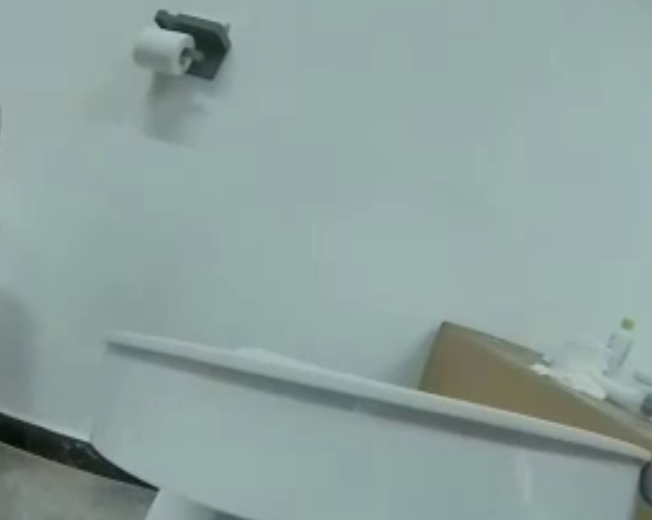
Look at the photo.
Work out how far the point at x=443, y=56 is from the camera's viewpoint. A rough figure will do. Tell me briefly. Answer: I'd say 89 cm.
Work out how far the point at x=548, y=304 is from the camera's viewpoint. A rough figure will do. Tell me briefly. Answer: Somewhere near 88 cm.
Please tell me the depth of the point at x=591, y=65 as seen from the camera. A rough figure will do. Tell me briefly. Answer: That's 88 cm.
